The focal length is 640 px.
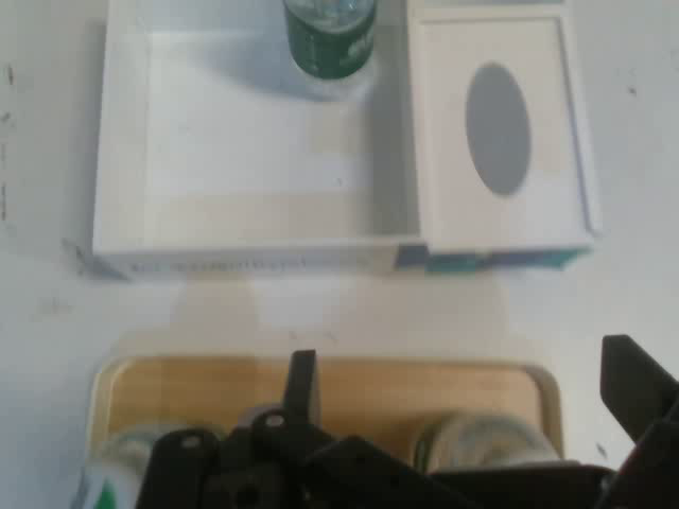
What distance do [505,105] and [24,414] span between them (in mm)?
383

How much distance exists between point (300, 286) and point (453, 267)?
10.7cm

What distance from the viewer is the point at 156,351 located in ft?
1.441

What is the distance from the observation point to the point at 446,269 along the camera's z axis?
446 millimetres

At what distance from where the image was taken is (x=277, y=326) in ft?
1.460

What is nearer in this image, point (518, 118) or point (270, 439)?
point (270, 439)

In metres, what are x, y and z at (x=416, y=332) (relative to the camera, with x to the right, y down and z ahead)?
(0.053, 0.055, 0.446)

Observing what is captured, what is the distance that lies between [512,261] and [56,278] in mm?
314

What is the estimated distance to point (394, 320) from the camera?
1.469 feet

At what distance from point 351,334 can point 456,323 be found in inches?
2.90

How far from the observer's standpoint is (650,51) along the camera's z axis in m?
0.501

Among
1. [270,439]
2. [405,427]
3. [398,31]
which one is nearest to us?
[270,439]

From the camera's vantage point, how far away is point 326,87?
455 mm

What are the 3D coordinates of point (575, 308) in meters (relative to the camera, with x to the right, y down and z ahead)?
(0.164, 0.038, 0.450)

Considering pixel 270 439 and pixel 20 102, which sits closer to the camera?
pixel 270 439

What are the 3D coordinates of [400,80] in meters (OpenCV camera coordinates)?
(0.045, -0.130, 0.480)

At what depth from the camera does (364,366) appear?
436 millimetres

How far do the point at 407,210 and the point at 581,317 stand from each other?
0.142 metres

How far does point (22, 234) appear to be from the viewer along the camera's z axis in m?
0.458

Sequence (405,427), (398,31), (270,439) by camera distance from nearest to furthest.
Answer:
1. (270,439)
2. (405,427)
3. (398,31)

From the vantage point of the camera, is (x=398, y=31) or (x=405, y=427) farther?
(x=398, y=31)

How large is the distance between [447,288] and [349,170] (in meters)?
0.112

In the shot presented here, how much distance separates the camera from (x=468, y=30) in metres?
0.455
